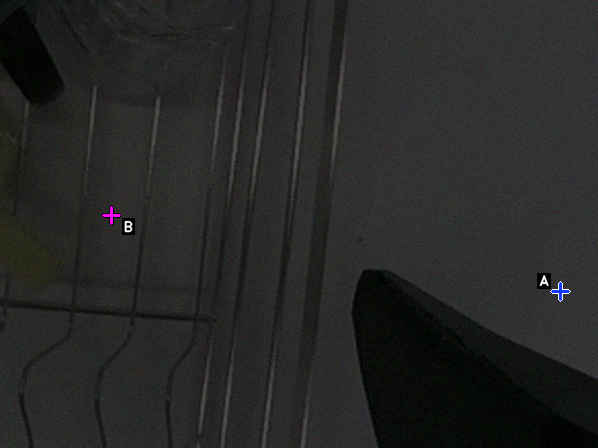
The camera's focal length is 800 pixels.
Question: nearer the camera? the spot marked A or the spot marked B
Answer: spot marked B

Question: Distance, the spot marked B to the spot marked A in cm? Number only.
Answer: 26.1

